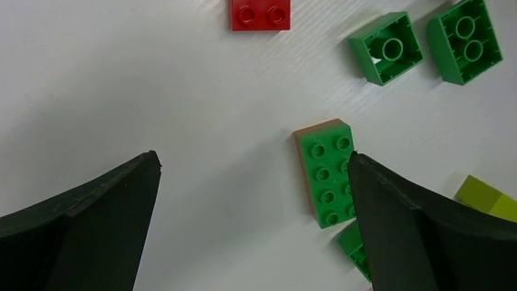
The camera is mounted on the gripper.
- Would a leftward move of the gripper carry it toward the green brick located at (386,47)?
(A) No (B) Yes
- A
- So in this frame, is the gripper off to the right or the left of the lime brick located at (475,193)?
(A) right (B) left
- B
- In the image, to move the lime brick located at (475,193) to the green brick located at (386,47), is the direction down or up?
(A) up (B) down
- A
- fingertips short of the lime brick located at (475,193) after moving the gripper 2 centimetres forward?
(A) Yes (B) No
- A
